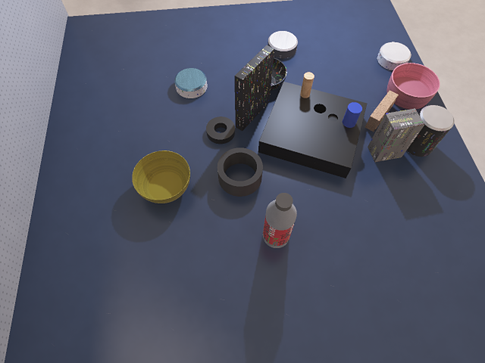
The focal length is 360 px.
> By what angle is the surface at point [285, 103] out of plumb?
About 90°.
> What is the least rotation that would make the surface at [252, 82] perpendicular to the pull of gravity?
About 90°.
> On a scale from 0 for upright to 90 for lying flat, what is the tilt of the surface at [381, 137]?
About 0°.
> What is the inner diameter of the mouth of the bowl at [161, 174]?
About 4.9 inches.
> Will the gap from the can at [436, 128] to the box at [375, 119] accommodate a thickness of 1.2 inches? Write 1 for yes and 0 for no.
1
